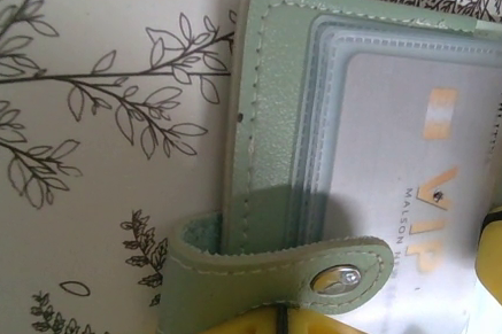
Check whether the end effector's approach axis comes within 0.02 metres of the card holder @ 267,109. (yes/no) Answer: no
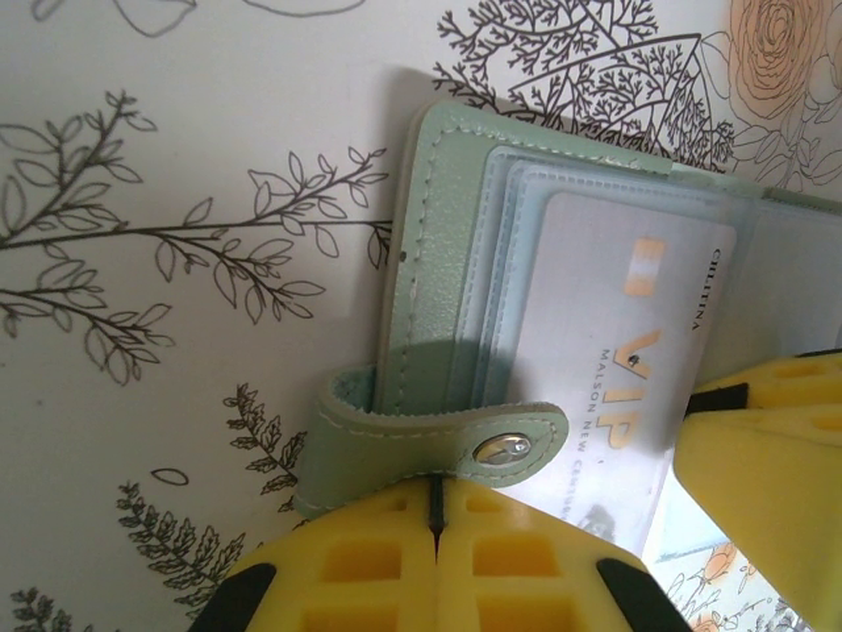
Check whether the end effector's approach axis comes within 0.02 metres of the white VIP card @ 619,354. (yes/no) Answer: no
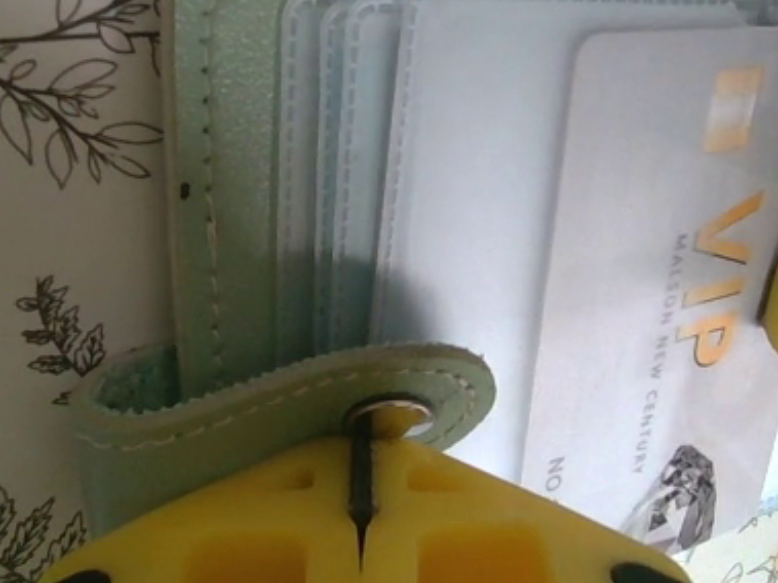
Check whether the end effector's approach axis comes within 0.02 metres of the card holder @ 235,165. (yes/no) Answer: no
